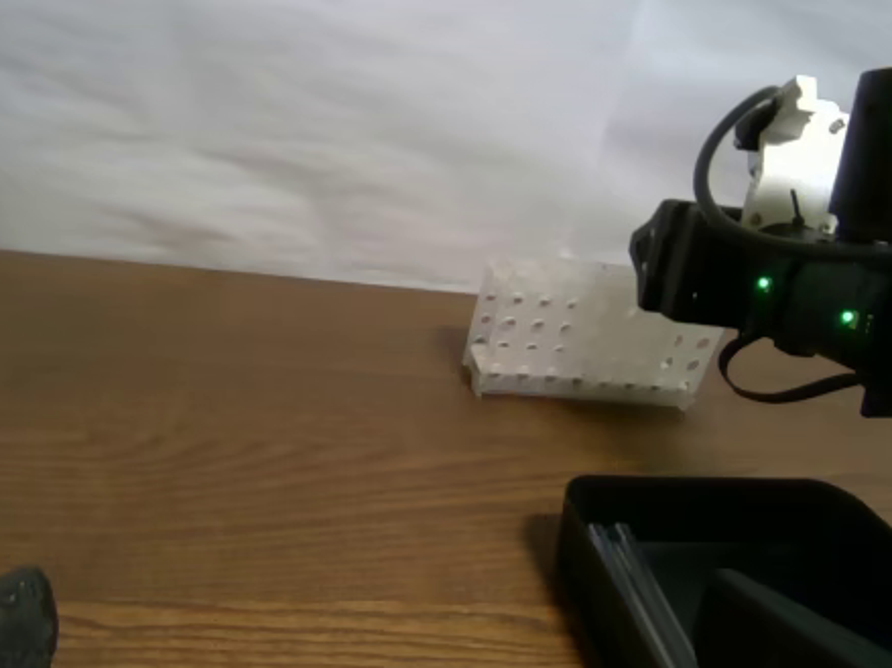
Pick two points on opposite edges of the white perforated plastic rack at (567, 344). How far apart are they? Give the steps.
Physical size ≈ 10.3 cm
Edges: (590, 398), (599, 264)
Size in pixels = √((599 - 590)² + (398 - 264)²) = 134 px
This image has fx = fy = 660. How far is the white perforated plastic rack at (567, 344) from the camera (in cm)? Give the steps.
Distance = focal length · physical size / size in pixels = 660 · 10.3 / 134 = 50.7 cm
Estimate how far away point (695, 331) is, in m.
0.49
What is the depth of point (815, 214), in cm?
33.5
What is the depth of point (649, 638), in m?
0.27
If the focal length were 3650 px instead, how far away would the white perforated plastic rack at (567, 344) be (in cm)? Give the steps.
Distance = focal length · physical size / size in pixels = 3650 · 10.3 / 134 = 280.6 cm
